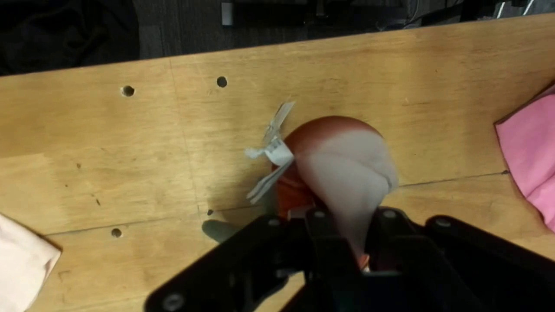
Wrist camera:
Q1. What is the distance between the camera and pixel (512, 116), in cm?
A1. Maybe 29.9 centimetres.

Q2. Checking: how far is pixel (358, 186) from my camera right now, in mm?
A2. That's 145 millimetres.

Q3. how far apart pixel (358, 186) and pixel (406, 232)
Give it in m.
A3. Just about 0.034 metres.

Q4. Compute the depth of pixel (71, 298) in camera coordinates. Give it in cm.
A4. Looks like 31.4 centimetres.

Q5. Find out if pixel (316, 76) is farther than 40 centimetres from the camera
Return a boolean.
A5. false

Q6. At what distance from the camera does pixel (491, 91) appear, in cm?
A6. I'd say 29.5 centimetres.

